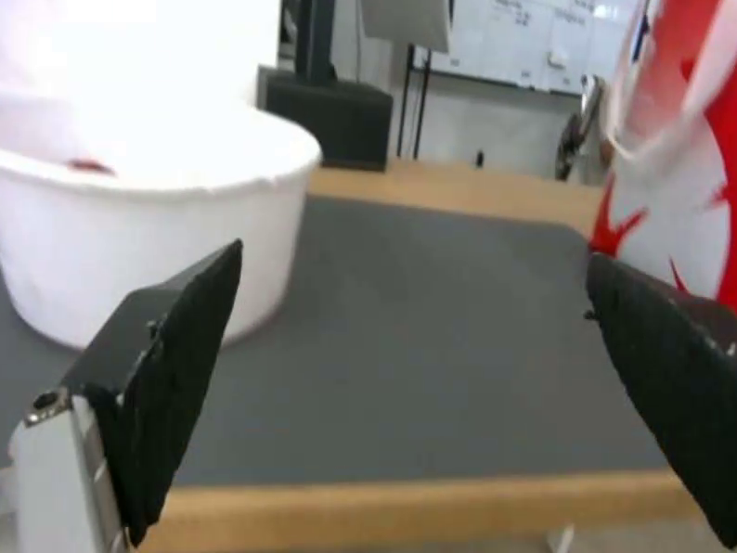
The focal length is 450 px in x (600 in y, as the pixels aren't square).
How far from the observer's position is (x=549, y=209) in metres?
0.746

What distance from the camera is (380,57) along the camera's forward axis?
2.958 meters

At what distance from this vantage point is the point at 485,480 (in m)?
0.262

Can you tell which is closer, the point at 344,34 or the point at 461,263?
the point at 461,263

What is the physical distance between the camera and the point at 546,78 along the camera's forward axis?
3.104 meters

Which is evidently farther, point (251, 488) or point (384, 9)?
point (384, 9)

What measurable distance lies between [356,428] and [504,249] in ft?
1.097

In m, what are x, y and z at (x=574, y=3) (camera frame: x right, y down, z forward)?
(1.396, -1.391, 2.980)

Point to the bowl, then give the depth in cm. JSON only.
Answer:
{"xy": [118, 202], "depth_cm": 24.3}

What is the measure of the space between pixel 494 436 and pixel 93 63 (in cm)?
78.6

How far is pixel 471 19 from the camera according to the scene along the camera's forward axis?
2889 millimetres

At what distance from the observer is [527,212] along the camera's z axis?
69.9 centimetres

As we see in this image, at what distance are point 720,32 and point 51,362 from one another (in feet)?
1.694

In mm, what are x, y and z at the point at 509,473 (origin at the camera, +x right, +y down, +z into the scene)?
(84, 88, 266)

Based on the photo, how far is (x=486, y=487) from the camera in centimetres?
26.1

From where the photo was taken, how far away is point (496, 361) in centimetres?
35.1

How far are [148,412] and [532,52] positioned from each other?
11.077ft

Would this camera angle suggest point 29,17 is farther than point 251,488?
Yes
